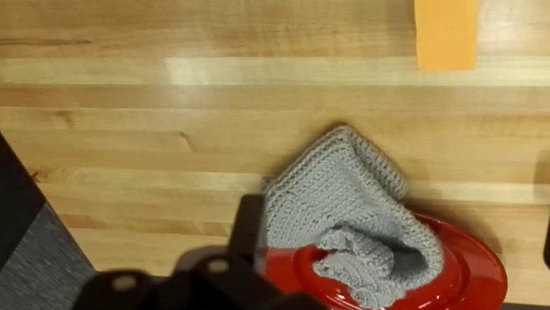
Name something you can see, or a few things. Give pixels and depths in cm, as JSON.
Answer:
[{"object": "grey cloth", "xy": [321, 200], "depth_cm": 42.9}, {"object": "red plate", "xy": [476, 285], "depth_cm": 52.3}, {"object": "yellow block", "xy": [446, 4], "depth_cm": 29.0}]

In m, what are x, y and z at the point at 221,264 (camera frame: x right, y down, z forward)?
(-0.012, 0.024, 0.115)

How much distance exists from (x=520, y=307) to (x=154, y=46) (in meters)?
0.48

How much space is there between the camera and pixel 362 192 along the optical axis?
0.42 metres

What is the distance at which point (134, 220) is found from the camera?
22.36 inches

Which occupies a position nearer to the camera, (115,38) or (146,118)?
(115,38)

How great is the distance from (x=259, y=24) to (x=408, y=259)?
9.25 inches

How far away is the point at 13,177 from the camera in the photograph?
2.869 ft

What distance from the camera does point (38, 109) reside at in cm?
47.7

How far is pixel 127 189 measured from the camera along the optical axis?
1.742ft

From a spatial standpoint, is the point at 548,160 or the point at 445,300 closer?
the point at 548,160

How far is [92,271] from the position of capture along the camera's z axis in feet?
8.86

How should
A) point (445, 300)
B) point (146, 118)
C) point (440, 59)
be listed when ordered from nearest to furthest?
point (440, 59)
point (146, 118)
point (445, 300)

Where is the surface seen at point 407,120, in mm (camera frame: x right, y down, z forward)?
(106, -28, 405)

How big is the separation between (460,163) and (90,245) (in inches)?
17.07

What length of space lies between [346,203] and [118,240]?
0.30 meters

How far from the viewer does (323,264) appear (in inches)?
20.05

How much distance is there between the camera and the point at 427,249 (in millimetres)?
408
